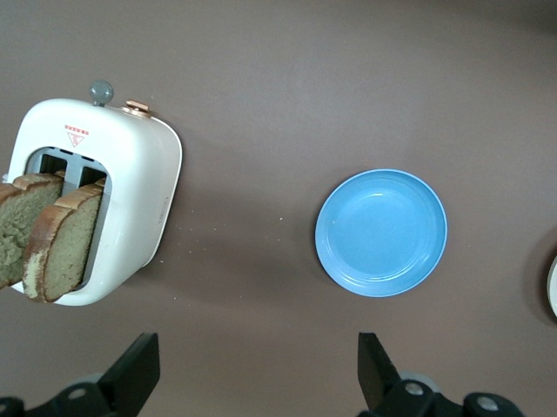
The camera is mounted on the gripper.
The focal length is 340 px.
To aim at the bread slice located at 55,258, where should the TCP go, across and up or down?
Options: right by 8 inches / up by 0 inches | left by 8 inches / up by 0 inches
left by 8 inches / up by 0 inches
Relative to the gripper, where exactly is the toaster located at 96,141: left/right, above/below, ahead/behind?
Options: right by 7 inches / up by 5 inches / forward by 7 inches | right by 7 inches / down by 5 inches / forward by 7 inches | left by 7 inches / down by 5 inches / forward by 7 inches | left by 7 inches / up by 5 inches / forward by 7 inches
left by 7 inches / up by 5 inches / forward by 7 inches
How far left or right of the fingertips is the blue plate located at 381,223?
Options: left by 7 inches | right by 7 inches
right by 7 inches
Report the distance the bread slice located at 55,258 lies ahead of the fingertips along the gripper's heading.
Options: 5 inches | 9 inches
5 inches
